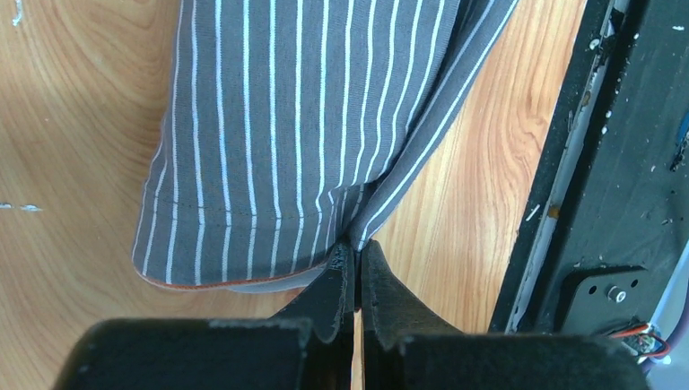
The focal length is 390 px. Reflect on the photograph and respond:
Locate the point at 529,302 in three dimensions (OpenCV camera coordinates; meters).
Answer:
(0.119, 0.069, 0.240)

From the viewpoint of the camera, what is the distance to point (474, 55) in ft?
0.409

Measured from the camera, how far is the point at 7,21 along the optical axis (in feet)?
0.345

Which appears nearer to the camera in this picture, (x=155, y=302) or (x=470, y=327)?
(x=155, y=302)

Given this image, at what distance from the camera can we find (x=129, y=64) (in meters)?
0.117

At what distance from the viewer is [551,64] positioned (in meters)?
0.168

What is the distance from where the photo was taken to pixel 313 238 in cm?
13.0

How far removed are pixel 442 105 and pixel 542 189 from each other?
0.420 feet

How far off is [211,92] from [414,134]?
2.58 inches

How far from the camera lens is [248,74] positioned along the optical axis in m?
0.109

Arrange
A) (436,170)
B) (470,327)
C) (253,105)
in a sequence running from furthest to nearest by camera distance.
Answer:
(470,327) → (436,170) → (253,105)

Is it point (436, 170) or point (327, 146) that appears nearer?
point (327, 146)

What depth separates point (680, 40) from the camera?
0.622ft

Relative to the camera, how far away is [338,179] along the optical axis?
0.126 meters

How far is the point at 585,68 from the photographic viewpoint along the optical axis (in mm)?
201

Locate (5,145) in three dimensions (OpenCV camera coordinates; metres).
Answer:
(-0.096, -0.014, 0.114)

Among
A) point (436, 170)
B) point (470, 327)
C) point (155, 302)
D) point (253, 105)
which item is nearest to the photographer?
point (253, 105)

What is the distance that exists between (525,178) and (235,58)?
14.6cm

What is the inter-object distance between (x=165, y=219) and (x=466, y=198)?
127 mm

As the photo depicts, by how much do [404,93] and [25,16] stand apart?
0.106m

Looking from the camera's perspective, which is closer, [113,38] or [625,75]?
[113,38]

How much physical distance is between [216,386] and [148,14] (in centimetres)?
11.7

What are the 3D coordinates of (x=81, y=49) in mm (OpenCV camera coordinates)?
(-74, -41, 112)
